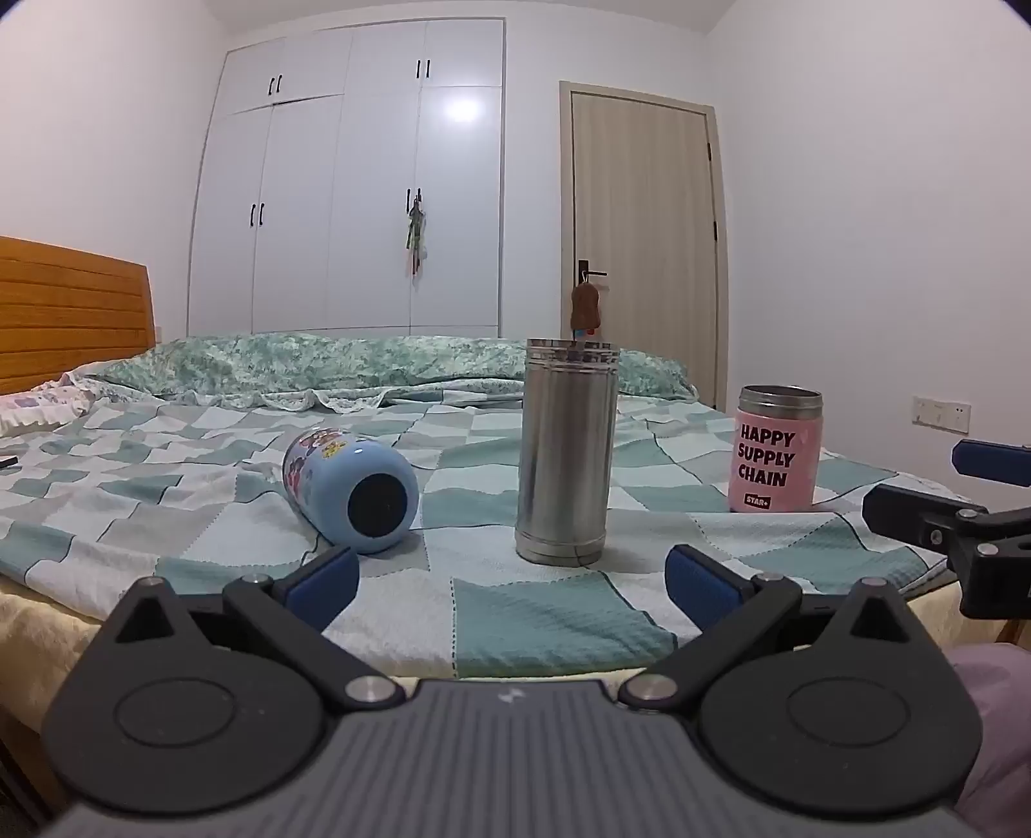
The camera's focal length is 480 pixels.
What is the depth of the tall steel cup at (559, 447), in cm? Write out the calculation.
Physical span ≈ 6.1 cm
Edges: (521, 445), (612, 451)
Span in the image = √((612 - 521)² + (451 - 445)²) = 91 px
Distance = focal length · physical span / span in the image = 480 · 6.1 / 91 = 32.2 cm
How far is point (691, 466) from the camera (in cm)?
55.9
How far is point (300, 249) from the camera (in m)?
2.16
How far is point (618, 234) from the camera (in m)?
2.28
